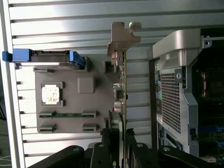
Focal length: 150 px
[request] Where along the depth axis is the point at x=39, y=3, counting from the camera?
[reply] 39.4cm
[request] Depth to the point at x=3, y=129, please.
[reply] 125.6cm
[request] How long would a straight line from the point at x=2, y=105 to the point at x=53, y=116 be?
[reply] 115.0cm
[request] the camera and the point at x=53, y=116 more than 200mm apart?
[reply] yes
